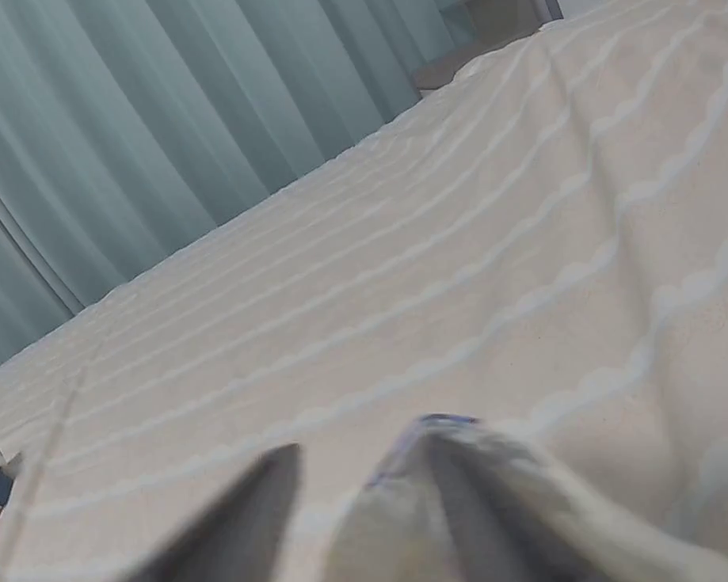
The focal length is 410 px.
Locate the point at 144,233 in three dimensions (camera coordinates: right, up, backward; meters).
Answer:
(-0.694, 0.169, -1.188)

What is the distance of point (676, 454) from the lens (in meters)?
0.14

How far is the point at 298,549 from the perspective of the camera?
7.98 inches

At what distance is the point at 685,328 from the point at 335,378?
226mm

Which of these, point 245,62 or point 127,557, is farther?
point 245,62

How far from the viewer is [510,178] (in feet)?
1.22

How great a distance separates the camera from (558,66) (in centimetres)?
37.0

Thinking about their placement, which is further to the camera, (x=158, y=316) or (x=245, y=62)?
(x=245, y=62)

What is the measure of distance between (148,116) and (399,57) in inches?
31.60

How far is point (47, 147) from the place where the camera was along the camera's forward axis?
1.00 metres

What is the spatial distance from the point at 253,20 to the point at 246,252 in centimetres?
76.2

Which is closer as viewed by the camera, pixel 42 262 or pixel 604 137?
pixel 604 137

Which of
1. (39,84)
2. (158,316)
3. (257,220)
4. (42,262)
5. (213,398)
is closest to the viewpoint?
(213,398)

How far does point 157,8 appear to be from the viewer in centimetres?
89.5

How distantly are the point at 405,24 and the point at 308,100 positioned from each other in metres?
0.42

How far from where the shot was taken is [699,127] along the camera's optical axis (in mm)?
215

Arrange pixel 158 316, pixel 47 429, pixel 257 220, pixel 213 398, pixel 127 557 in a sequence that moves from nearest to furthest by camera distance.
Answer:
pixel 127 557 → pixel 213 398 → pixel 47 429 → pixel 158 316 → pixel 257 220

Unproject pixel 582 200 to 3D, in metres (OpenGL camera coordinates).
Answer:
(0.163, 0.063, -0.278)

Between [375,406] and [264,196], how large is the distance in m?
1.06

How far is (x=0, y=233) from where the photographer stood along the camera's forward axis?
1.07 m

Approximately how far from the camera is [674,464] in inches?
5.43

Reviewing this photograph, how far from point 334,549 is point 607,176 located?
11.33 inches

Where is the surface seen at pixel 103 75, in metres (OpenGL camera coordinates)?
(-0.752, 0.596, -0.941)
